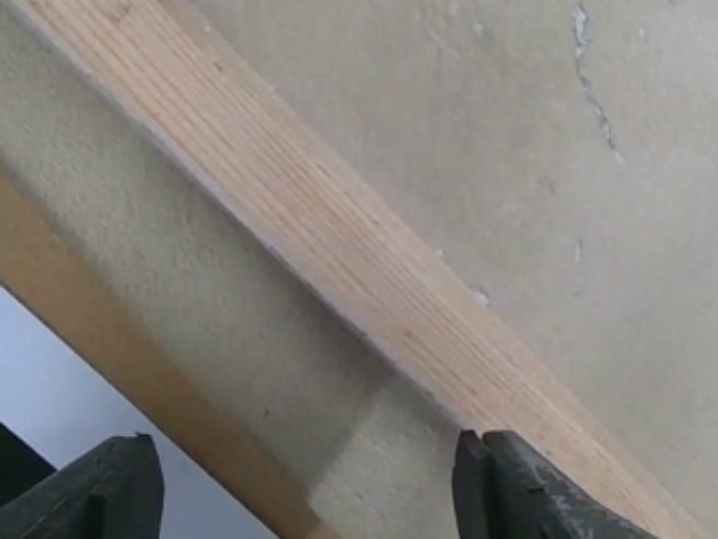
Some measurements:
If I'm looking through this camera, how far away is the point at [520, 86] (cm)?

about 17.3 cm

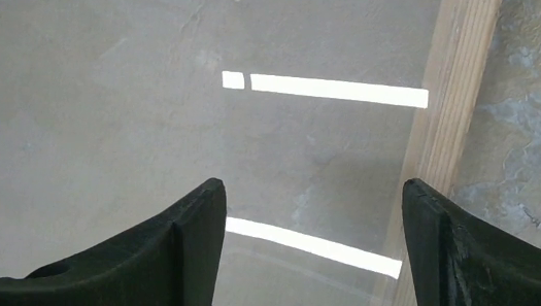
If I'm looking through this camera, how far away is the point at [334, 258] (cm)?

about 20.0 cm

